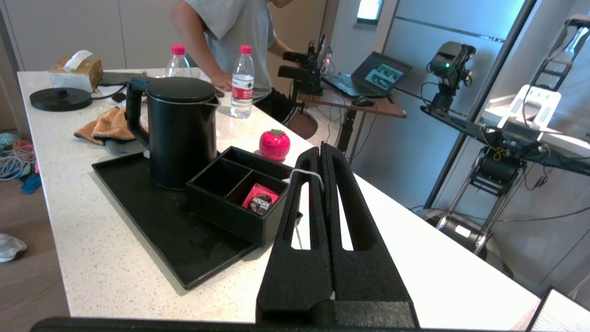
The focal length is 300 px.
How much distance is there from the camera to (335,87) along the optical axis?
1467 millimetres

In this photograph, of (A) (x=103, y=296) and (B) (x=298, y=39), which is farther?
(B) (x=298, y=39)

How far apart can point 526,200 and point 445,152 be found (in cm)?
40.6

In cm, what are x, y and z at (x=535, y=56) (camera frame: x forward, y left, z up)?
(138.3, -113.7, 51.4)

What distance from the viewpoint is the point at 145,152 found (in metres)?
0.640

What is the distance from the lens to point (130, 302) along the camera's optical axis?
0.383 metres

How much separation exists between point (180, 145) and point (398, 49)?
151.4cm

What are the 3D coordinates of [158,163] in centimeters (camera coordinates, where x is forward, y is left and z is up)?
(55.9, 25.9, 0.5)

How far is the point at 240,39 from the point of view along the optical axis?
1.236 m

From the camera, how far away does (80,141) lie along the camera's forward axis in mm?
681

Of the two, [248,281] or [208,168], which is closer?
[248,281]

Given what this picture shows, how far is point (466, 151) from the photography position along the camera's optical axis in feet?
4.879

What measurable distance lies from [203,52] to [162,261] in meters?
0.897

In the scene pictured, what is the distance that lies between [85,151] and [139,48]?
5.443 feet

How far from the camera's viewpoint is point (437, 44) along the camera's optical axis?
1497mm

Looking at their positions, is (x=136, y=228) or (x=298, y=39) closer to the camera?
(x=136, y=228)

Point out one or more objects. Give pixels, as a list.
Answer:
- thin string (313, 173)

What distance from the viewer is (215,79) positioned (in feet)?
3.782
